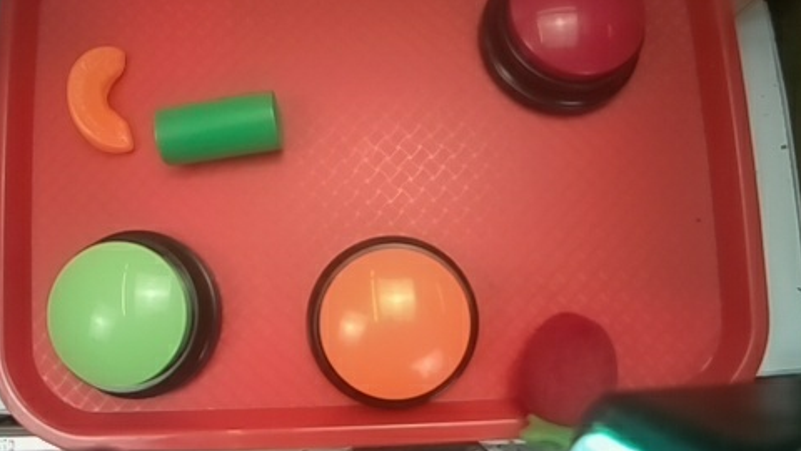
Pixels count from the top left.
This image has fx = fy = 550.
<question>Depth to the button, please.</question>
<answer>259 mm.</answer>
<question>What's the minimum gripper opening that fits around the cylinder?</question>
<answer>29 mm.</answer>
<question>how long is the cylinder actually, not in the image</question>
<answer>63 mm.</answer>
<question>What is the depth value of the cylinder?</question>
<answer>273 mm.</answer>
